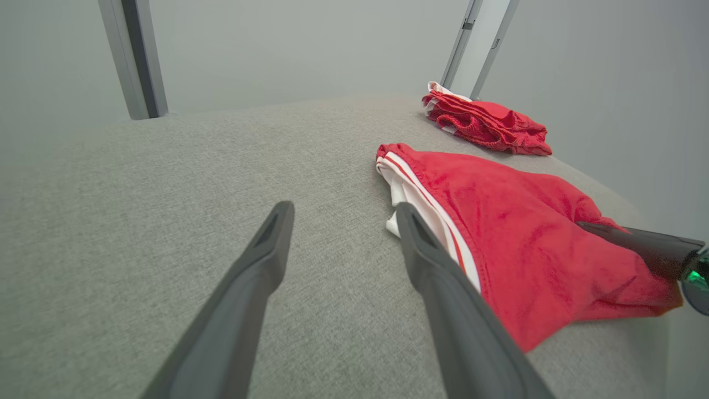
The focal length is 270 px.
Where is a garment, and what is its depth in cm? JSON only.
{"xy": [493, 126], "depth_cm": 34.8}
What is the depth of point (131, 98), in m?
0.511
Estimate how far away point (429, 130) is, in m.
0.379
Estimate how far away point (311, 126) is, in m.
0.323
